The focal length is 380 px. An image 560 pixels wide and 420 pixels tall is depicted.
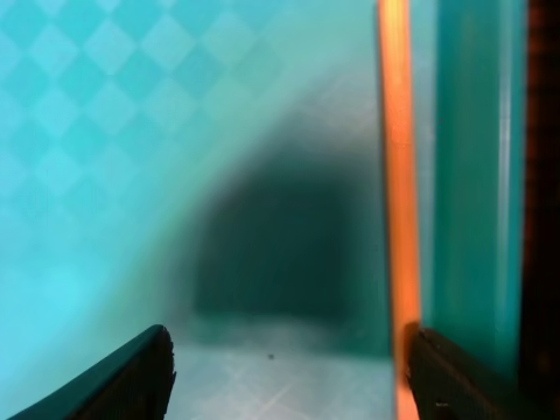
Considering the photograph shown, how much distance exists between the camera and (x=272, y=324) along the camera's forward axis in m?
0.11

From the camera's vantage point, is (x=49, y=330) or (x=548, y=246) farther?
(x=49, y=330)

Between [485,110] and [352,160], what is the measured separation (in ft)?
0.11

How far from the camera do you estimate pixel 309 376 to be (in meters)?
0.11

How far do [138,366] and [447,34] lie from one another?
108 millimetres

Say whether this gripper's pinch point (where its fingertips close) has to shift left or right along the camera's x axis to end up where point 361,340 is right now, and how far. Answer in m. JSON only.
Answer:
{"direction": "right", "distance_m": 0.020}

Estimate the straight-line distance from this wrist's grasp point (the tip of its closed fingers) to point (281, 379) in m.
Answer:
0.02

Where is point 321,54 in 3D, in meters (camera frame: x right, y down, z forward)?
(0.011, -0.043, 0.103)

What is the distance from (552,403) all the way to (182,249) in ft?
0.37

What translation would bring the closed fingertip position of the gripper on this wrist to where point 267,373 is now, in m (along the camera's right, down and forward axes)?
(-0.006, 0.013, 0.015)

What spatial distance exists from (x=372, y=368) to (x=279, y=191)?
5.6 cm

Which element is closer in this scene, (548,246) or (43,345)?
(548,246)

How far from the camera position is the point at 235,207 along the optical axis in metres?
0.11

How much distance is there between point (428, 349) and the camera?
0.08 metres

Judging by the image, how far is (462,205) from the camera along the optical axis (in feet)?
0.31

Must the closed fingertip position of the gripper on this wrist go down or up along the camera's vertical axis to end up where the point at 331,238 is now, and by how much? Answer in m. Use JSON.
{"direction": "up", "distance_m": 0.026}

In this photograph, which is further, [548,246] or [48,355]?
[48,355]

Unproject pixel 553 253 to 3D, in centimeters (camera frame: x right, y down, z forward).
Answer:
(7.3, 1.2, 9.8)

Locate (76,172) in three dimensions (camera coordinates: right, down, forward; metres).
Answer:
(-0.061, -0.011, 0.114)

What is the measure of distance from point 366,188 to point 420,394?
0.05 m

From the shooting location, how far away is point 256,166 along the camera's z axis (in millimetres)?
107

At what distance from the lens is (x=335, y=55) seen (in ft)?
0.34

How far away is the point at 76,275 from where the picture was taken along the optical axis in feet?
0.38

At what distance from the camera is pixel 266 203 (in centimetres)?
10.7

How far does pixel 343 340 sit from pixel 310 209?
3.8cm
